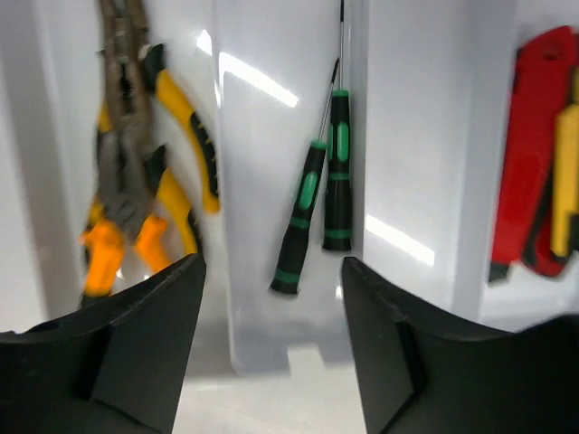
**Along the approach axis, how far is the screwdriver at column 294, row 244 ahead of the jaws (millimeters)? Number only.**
46

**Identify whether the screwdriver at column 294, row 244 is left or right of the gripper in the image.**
right

